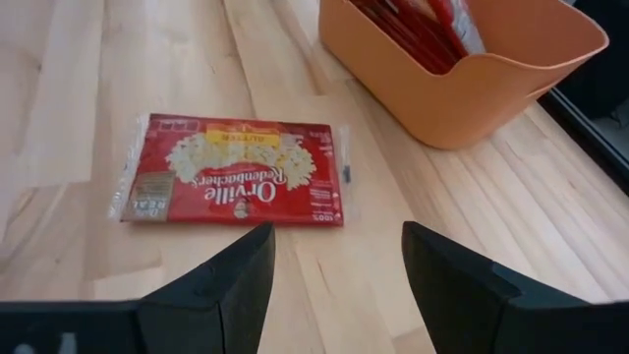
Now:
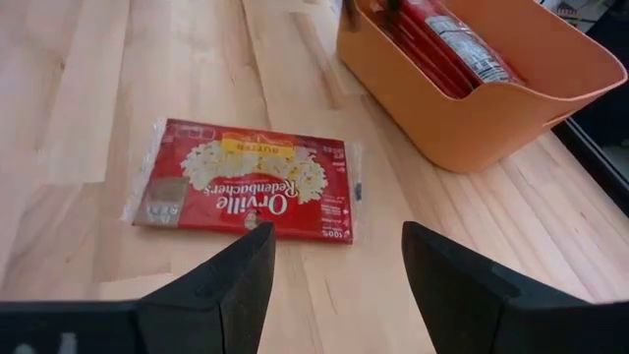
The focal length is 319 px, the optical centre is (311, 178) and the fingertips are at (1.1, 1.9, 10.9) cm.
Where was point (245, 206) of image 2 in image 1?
[234, 196]
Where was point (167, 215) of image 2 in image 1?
[155, 210]
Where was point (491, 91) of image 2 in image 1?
[473, 65]
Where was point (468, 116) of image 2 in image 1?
[451, 92]
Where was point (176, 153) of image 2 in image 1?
[161, 148]
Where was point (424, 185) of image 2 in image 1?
[412, 164]
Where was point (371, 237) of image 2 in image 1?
[362, 219]
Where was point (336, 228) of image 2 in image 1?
[326, 212]
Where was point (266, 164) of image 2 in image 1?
[253, 153]
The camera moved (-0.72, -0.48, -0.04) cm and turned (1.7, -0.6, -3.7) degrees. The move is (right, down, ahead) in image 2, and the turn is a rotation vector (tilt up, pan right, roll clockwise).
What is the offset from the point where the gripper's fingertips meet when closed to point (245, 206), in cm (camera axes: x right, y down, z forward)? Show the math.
In image 1: (234, 196)
Lens distortion: small
Without the rotation = (234, 196) rotated by (-1.7, 0.6, 3.7) degrees = (236, 201)
Shift in x = 236 - 245 = -9 px, too small to triangulate
Estimated depth ≈ 24.6 cm
Right of the camera = (x - centre x) * depth / focal length = (245 - 311) * 24.6 / 319 = -5.1 cm
Down from the camera = (y - centre y) * depth / focal length = (206 - 178) * 24.6 / 319 = 2.2 cm
Offset = (right, down, depth) - fingertips = (-5.1, 2.2, 24.6) - (1.1, 1.9, 10.9) = (-6.2, 0.3, 13.7) cm
Is that point where the fingertips would close? no
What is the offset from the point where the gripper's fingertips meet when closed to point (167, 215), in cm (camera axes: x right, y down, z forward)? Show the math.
In image 1: (155, 210)
Lens distortion: small
Without the rotation = (155, 210) rotated by (-1.7, 0.6, 3.7) degrees = (157, 209)
Shift in x = 157 - 167 = -10 px
Pixels from centre = 157 - 311 = -154 px
Depth = (focal length * move right - pixels from centre * move ahead) / shift = (319 * (-0.72) - (-154) * (-0.04)) / (-10) = (-229.68 - 6.16) / (-10) = -235.84 / (-10) = 23.6 cm
Right of the camera ≈ -10.8 cm
Down from the camera ≈ 2.8 cm
Offset = (right, down, depth) - fingertips = (-10.8, 2.8, 23.6) - (1.1, 1.9, 10.9) = (-11.9, 0.9, 12.7) cm
Is that point where the fingertips would close? no
